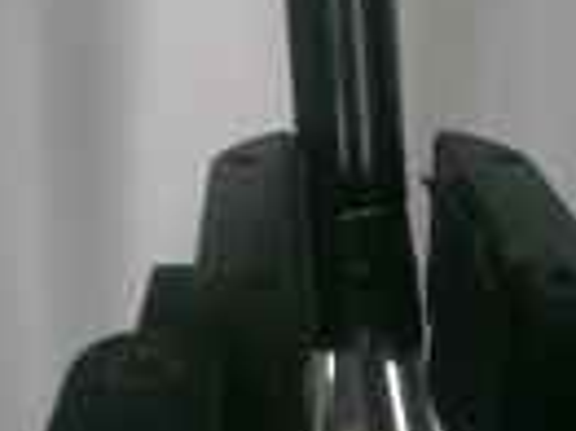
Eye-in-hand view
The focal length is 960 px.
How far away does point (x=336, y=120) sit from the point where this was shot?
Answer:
8 centimetres
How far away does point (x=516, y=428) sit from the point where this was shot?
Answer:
7 centimetres
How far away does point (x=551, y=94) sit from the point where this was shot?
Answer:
20 centimetres
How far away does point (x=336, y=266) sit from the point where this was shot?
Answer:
9 centimetres
